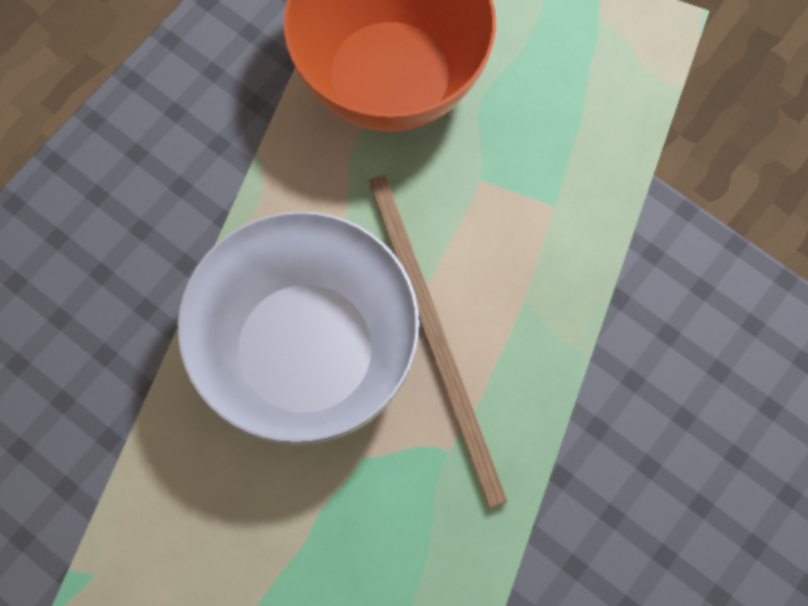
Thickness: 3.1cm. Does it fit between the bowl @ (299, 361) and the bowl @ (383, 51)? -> yes
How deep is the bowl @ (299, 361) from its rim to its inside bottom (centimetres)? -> 4.9
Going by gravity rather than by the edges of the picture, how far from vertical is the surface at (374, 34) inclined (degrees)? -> 90
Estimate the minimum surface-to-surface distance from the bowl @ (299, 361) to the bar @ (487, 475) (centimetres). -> 1.8
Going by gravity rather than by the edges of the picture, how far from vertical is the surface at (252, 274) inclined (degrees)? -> 42
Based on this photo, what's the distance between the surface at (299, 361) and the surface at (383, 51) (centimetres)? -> 21.0
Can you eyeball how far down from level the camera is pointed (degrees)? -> 72
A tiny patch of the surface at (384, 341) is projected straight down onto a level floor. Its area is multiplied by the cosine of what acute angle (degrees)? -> 41
